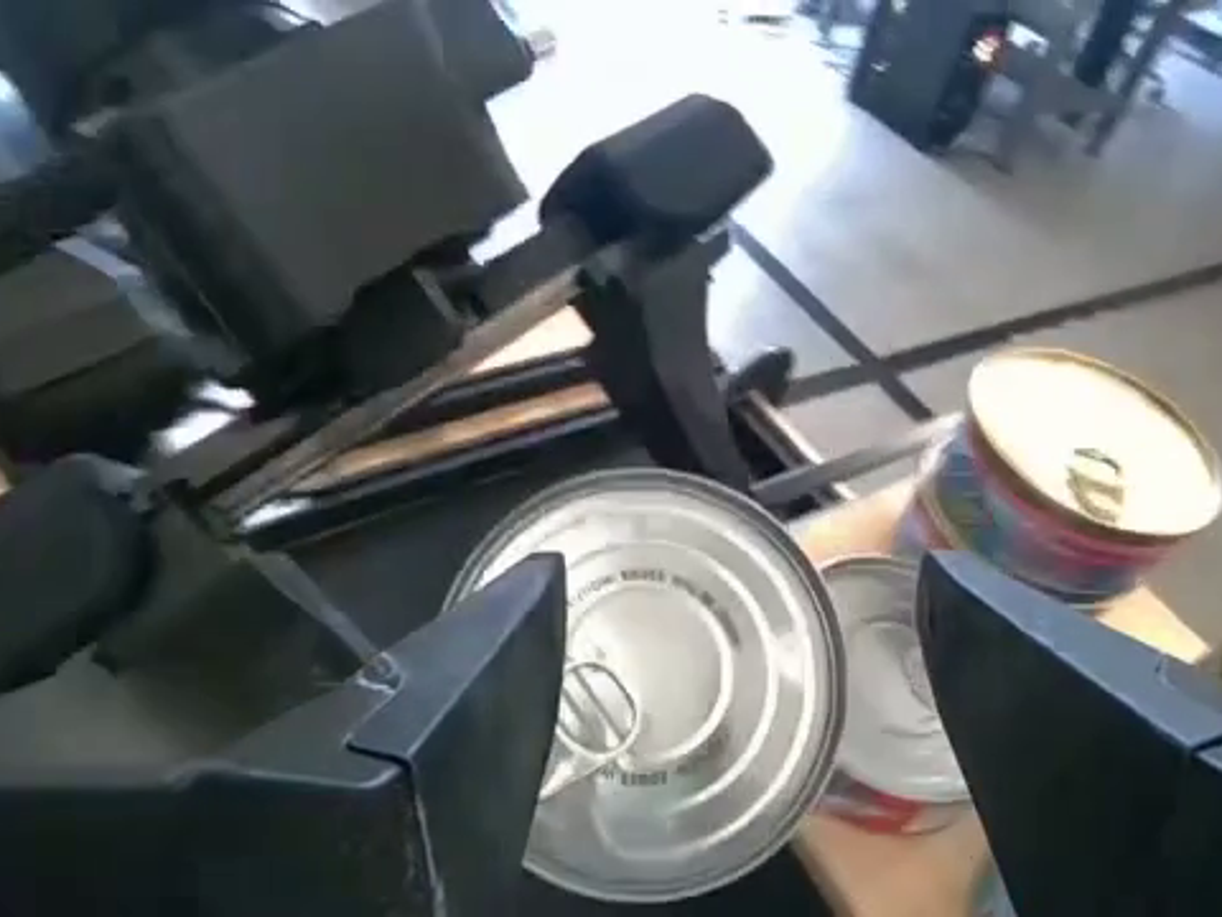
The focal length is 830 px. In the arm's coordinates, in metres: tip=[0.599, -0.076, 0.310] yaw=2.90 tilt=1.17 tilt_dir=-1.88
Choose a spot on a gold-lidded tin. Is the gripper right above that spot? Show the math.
Gold-lidded tin: pixel (1090, 472)
Spot straight below the gripper: (683, 809)
Error right in the image ≈ 0.135 m
Error up in the image ≈ 0.124 m
Image right, in the arm's axes = (cos(yaw), sin(yaw)) = (cos(2.90), sin(2.90)) = (-0.971, 0.239)
Image up, in the arm's axes = (-sin(yaw), cos(yaw)) = (-0.239, -0.971)
Move = error right · image right + error up · image up = 0.135 · (-0.971, 0.239) + 0.124 · (-0.239, -0.971) = (-0.161, -0.088) m
Goal = tip + move = (0.599, -0.076) + (-0.161, -0.088) = (0.438, -0.164) m
Distance to move = √((-0.161)² + (-0.088)²) = 0.183 m
Lined up (within 0.02 m)? 0.183 ≥ 0.02, so no
